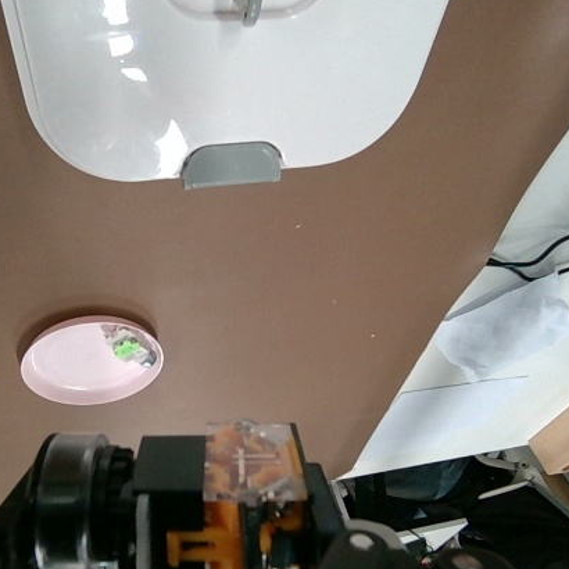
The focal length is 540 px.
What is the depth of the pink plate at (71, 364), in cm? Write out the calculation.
Real size ≈ 17.5 cm
Opposite edges: (22, 360), (163, 360)
Apparent size = 163 - 22 = 141 px
Depth = focal length × real size / apparent size = 540 × 17.5 / 141 = 67.0 cm
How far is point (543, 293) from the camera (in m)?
0.818
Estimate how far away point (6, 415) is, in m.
0.763
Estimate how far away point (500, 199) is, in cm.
64.2
